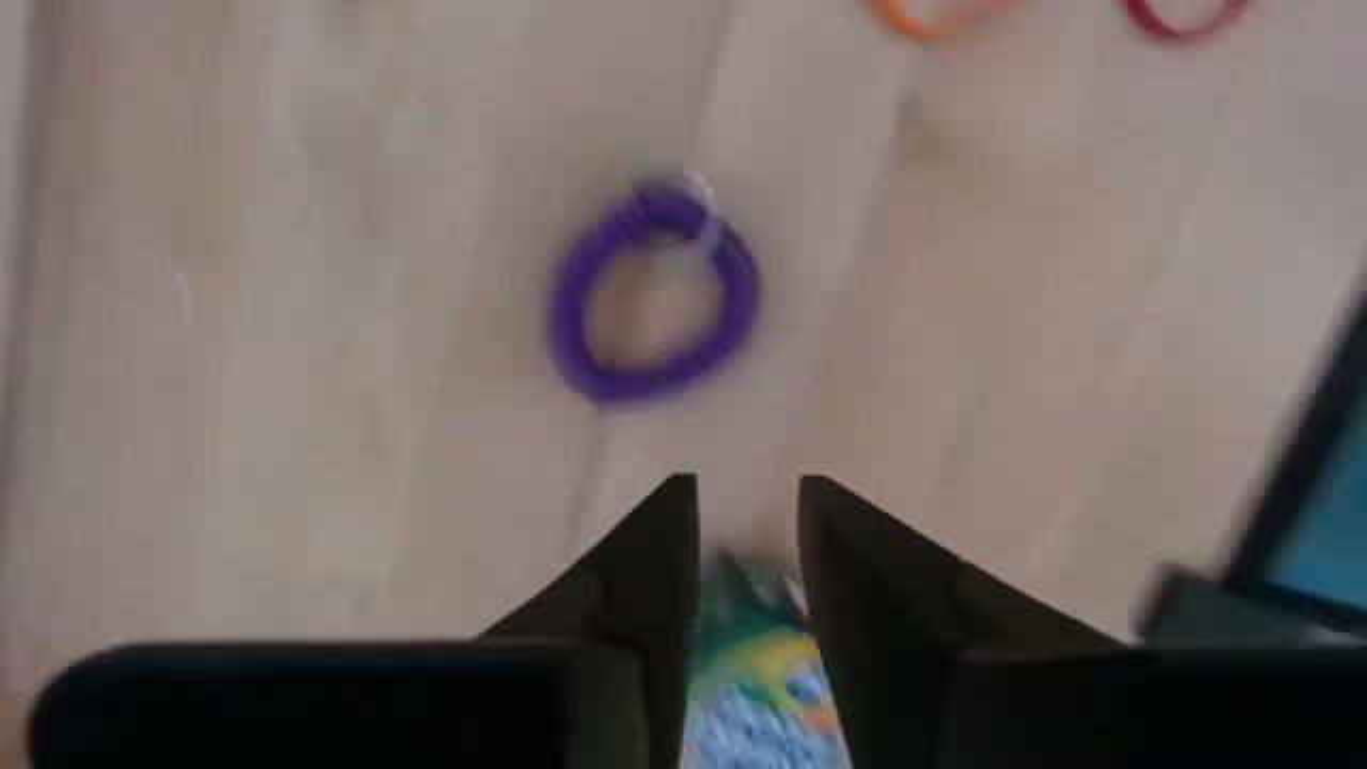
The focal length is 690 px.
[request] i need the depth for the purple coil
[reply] 163 millimeters
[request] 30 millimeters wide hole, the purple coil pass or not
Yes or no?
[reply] no
